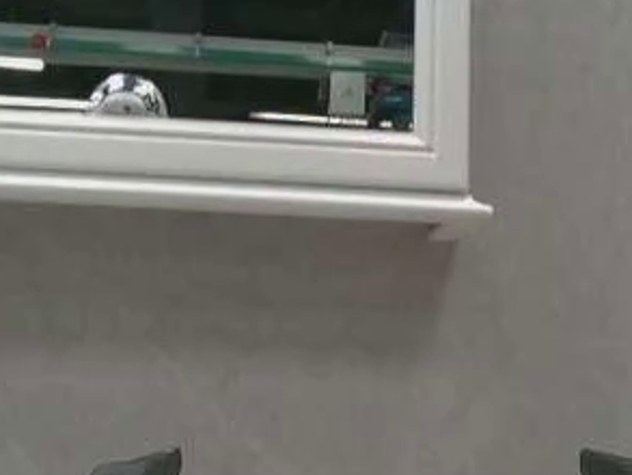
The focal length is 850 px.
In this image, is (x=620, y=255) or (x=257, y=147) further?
(x=620, y=255)

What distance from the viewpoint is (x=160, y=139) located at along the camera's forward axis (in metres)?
0.72

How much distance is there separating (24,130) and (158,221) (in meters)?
0.16

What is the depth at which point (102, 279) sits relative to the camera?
80.8cm

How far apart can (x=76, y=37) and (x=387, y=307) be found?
0.38m

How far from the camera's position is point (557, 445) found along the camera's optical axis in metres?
0.81

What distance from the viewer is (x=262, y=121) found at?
2.451 ft

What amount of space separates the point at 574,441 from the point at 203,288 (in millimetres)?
391

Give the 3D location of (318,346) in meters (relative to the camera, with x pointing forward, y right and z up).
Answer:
(0.812, 0.002, -0.106)

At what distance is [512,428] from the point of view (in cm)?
81.1

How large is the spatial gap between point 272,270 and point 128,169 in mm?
179

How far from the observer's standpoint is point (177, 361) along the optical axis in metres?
0.80

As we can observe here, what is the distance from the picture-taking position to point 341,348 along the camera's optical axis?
81.3cm

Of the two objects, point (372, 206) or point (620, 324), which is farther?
point (620, 324)

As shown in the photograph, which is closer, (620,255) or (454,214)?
(454,214)

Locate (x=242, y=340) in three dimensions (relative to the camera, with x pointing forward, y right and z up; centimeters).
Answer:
(80.8, -7.0, -9.9)

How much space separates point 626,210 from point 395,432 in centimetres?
32.7

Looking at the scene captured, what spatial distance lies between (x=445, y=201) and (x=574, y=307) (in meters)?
0.21

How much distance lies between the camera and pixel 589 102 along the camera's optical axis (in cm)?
87.1

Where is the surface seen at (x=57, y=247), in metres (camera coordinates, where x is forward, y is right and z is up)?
(0.810, -0.246, -0.010)

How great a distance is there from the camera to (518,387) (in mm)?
818
